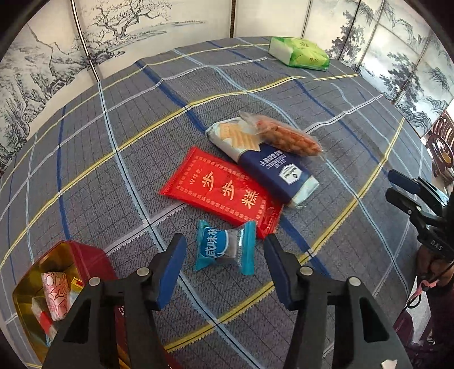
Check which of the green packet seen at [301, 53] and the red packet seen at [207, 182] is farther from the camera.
the green packet
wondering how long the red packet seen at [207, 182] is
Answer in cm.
About 10.7 cm.
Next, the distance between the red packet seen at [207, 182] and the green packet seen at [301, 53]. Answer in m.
It's about 0.369 m.
